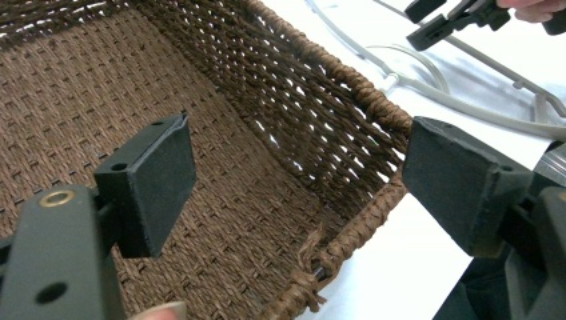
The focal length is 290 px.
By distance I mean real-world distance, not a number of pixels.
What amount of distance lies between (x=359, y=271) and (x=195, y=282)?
4.63 inches

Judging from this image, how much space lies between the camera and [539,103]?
0.341 meters

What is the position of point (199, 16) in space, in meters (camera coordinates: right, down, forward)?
(-0.072, -0.123, 0.247)

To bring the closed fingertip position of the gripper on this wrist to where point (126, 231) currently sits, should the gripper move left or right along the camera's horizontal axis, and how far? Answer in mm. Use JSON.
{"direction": "left", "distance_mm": 46}

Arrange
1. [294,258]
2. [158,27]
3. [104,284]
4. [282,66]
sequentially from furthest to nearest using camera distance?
[158,27]
[294,258]
[282,66]
[104,284]

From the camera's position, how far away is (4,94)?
0.255m

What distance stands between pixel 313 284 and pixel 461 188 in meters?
0.053

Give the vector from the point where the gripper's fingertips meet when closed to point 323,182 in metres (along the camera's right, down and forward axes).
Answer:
(0.027, 0.022, 0.118)

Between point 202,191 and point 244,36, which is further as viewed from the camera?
point 202,191

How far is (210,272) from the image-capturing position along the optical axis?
0.199 m

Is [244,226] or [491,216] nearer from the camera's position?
[491,216]

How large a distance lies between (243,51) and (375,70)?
0.626 ft

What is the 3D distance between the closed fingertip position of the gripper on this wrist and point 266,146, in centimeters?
15.3

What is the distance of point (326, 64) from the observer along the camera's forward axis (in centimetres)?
15.8

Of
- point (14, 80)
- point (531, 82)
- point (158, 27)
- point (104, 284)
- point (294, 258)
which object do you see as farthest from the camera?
point (531, 82)

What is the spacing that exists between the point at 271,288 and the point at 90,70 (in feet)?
0.880

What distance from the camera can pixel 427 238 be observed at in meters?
0.236

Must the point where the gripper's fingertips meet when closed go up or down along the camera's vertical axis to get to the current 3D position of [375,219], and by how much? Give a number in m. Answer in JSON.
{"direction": "down", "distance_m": 0.027}

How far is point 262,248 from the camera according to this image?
0.699 ft

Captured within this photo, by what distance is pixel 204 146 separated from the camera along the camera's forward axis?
25.3cm

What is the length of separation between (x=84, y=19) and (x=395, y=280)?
403 millimetres

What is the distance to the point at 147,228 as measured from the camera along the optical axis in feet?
0.251

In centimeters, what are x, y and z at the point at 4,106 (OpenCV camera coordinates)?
(-24.0, -4.7, 24.8)

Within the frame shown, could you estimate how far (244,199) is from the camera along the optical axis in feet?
0.759

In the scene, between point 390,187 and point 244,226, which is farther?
point 244,226

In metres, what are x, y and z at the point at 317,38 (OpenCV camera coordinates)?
(0.042, -0.153, 0.362)

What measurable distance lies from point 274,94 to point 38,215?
0.562ft
